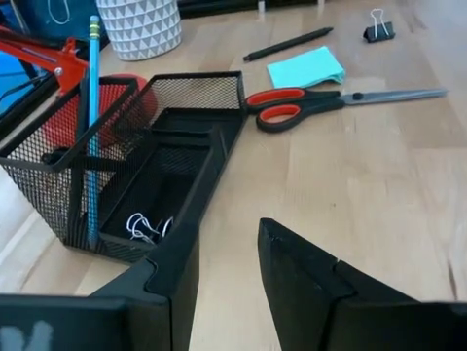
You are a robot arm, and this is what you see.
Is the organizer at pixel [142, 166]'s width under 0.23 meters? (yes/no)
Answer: yes
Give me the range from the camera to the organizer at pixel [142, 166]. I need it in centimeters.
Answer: 26.6 centimeters
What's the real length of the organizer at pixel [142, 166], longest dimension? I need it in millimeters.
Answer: 228 millimeters
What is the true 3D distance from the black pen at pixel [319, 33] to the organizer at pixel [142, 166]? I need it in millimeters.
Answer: 362 millimeters
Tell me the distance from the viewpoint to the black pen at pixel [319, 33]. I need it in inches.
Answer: 18.1 inches
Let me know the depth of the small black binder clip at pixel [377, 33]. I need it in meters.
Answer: 0.414 meters
